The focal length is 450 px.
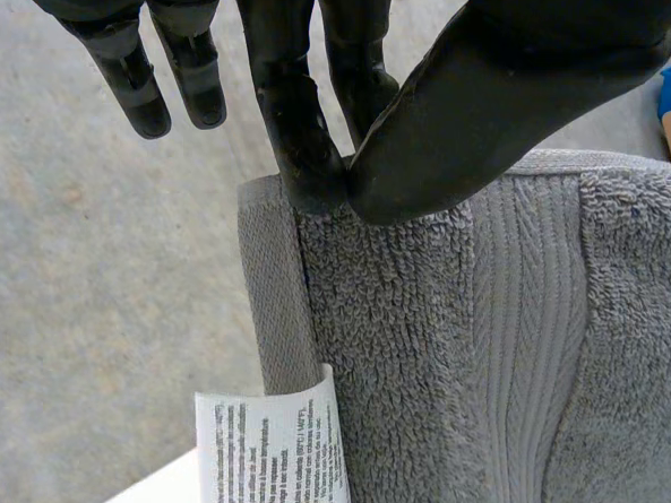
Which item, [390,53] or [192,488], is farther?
[390,53]

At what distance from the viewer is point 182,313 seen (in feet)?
2.22

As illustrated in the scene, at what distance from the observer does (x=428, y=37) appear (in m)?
0.93

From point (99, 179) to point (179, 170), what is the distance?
0.370ft

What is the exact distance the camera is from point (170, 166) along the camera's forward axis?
2.235 feet

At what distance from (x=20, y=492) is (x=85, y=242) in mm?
334

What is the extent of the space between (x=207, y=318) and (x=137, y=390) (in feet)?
0.46

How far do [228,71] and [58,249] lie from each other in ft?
1.24

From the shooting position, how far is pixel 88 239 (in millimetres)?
625

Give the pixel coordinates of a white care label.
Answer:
(272, 457)

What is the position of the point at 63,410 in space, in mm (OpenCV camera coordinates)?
(-369, 217, 601)

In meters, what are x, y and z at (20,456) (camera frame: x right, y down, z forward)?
(-0.410, 0.267, 0.576)

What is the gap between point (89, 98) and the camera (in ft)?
2.09

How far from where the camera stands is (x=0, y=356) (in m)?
0.57

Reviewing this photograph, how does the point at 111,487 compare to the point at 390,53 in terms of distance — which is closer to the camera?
the point at 111,487

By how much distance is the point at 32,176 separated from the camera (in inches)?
23.62

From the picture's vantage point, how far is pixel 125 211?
0.65 metres

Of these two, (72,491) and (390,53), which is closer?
(72,491)
